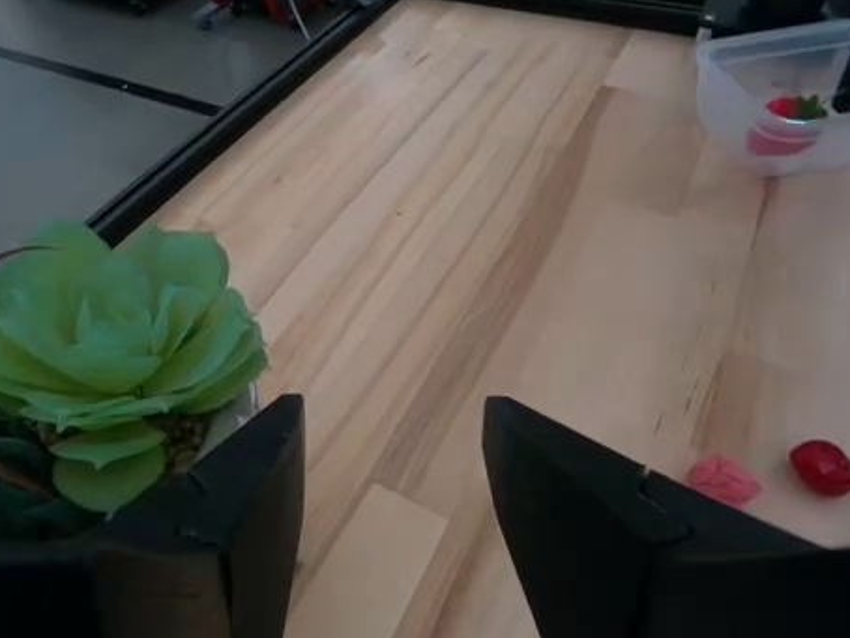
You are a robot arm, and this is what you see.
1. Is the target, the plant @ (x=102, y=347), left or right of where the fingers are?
Confirmed: left.
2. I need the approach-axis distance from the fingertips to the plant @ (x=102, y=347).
Close to 0.062 metres.
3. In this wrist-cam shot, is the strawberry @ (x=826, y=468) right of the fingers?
yep
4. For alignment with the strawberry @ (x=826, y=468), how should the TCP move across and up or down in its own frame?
You'd move 0.209 metres right and 0.099 metres down.
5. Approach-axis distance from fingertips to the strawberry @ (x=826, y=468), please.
It's 0.137 metres.
